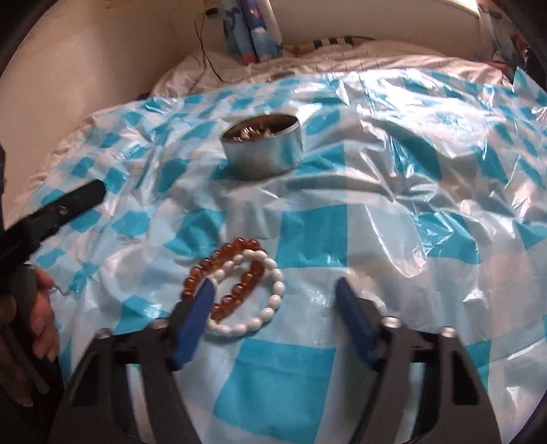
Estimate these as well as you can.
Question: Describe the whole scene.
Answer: A shiny blue and white checked plastic sheet covers a surface, with a brown beaded loop and a white beaded loop lying on it. A round metal container with something inside stands further back. Dark gripper jaws reach in from the bottom edge, and part of a hand is visible at the left.

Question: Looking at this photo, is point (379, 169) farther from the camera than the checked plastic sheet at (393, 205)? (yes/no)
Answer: Yes

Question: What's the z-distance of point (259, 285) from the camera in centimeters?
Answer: 14.4 centimeters

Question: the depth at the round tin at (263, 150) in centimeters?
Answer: 20.9 centimeters

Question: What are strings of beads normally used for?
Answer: They are normally worn as jewellery, such as bracelets or necklaces.

